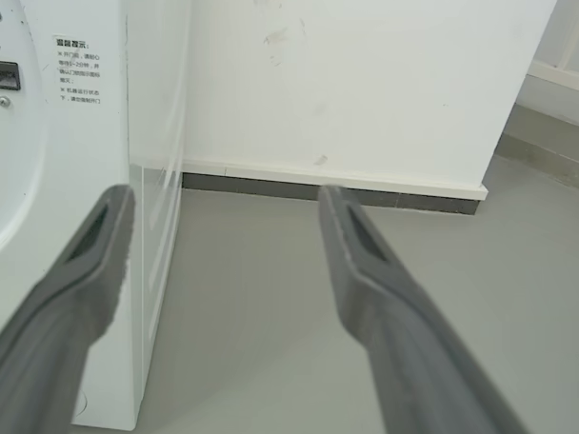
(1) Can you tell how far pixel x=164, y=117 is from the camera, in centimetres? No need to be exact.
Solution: 55
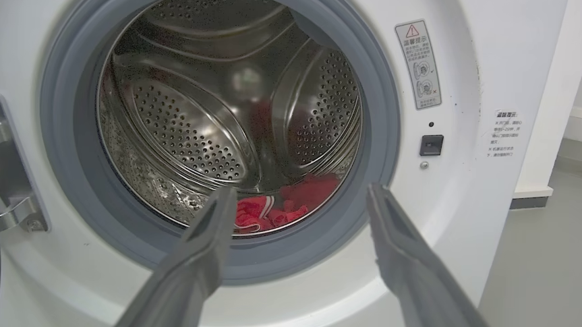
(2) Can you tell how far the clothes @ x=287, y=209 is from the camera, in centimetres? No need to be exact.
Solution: 52
